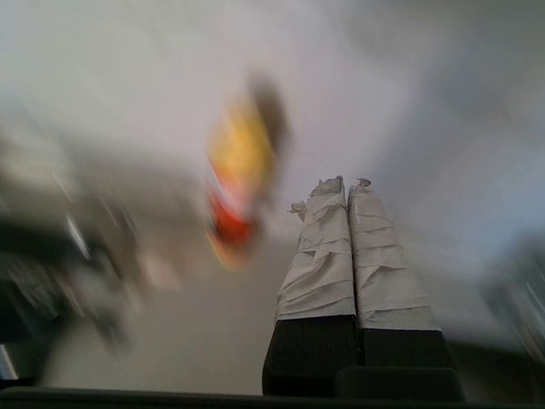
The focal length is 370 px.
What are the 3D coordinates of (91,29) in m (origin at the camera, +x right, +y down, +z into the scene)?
(-0.151, -0.147, 0.325)

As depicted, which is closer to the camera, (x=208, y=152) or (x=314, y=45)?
(x=314, y=45)

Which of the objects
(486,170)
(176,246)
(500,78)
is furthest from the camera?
(176,246)

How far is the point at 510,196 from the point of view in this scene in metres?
0.408

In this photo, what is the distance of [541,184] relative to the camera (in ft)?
1.257

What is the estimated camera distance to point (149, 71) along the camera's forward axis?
1.154 ft

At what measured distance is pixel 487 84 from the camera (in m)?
0.299

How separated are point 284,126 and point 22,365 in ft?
1.200

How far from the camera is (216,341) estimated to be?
433 millimetres

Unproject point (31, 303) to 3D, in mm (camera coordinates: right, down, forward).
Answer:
(-262, 108, 426)

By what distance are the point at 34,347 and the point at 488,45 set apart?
1.702 feet

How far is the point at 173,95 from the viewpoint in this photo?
0.370 metres

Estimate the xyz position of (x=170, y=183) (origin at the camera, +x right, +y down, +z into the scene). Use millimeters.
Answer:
(-127, -27, 483)

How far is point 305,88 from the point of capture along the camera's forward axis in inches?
13.42

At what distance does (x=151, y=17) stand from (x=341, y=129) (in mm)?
195

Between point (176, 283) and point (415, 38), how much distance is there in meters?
0.368

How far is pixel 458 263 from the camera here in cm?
51.7

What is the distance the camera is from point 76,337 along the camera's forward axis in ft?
1.372

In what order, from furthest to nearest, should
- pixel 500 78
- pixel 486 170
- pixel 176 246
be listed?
1. pixel 176 246
2. pixel 486 170
3. pixel 500 78

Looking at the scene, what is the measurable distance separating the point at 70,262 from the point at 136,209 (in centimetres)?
9.7

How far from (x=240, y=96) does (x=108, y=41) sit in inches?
4.72

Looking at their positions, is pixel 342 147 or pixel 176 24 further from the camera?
pixel 342 147

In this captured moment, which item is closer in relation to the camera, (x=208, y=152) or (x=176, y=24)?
(x=176, y=24)
